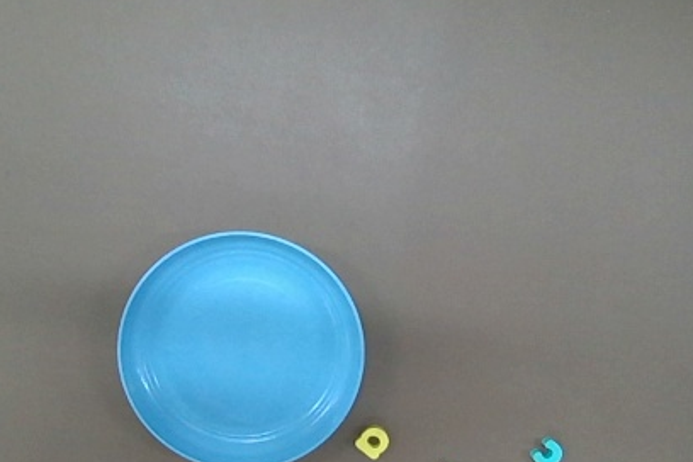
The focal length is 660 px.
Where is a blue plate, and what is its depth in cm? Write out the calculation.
Position in the image: (242, 340)
Endpoints: (118, 351), (364, 351)
Size in pixels = 364 - 118 = 246 px
Real size ≈ 19.7 cm
Distance = focal length * real size / size in pixels = 660 * 19.7 / 246 = 52.9 cm
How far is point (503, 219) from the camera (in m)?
0.539
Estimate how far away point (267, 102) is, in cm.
52.3
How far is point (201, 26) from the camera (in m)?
0.512
